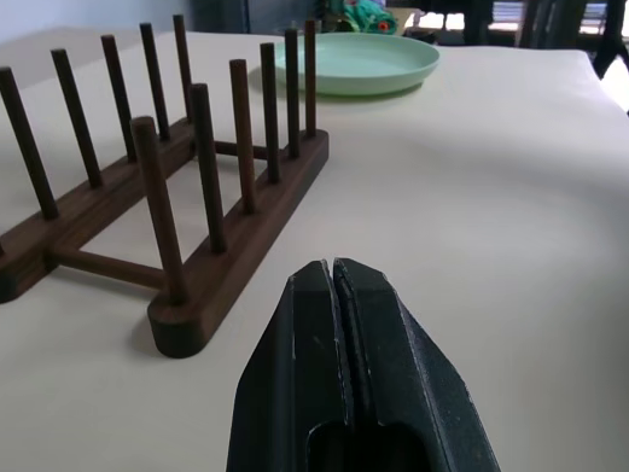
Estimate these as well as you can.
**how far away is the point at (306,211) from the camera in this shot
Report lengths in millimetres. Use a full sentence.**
The point at (306,211) is at a depth of 290mm.

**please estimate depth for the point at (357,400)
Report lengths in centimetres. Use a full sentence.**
The distance from the camera to the point at (357,400) is 6.4cm.

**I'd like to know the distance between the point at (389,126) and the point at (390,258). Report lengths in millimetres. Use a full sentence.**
Measured in 3D, the distance from the point at (389,126) to the point at (390,258) is 189mm.

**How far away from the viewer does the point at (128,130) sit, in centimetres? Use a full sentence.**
The z-distance from the camera to the point at (128,130) is 29.6cm.

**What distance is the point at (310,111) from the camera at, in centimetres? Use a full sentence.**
Looking through the camera, the point at (310,111) is about 33.4cm away.

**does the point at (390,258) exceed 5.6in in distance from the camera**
Yes.

